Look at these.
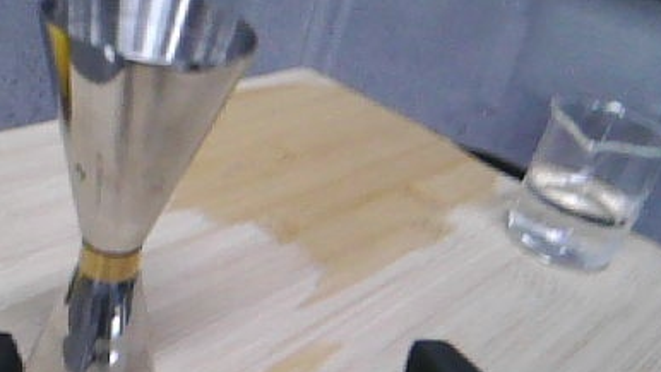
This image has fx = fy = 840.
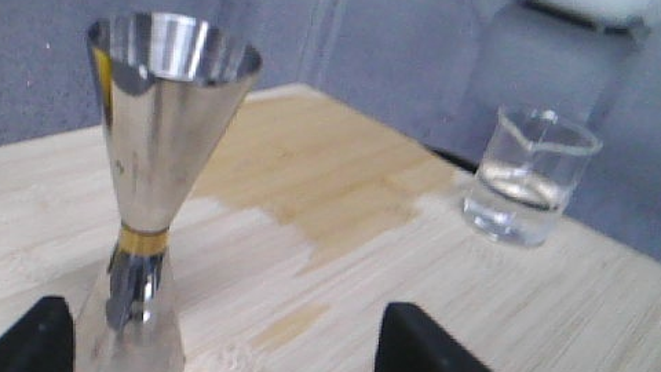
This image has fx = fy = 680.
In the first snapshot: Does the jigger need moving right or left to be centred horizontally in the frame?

right

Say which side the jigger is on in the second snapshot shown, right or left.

left

